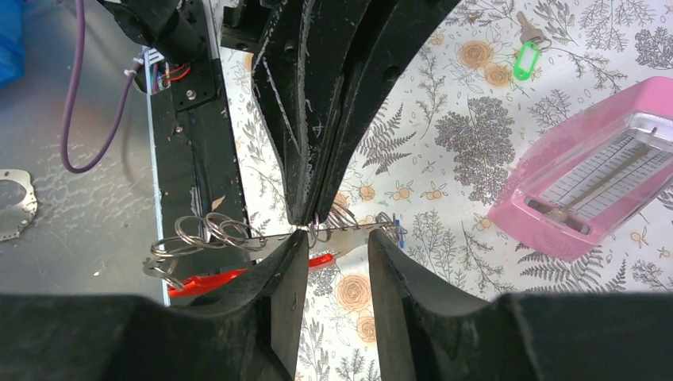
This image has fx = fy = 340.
How far are the tips of the gripper jaws from the small key at (531, 33)? 41.5 centimeters
how much do we shift the wrist sideways to center the fingers on the green-tagged key at (528, 55) 22.8 centimeters to the right
How far into the scene is the green-tagged key at (528, 55), counting from the camera? 40.8 centimeters
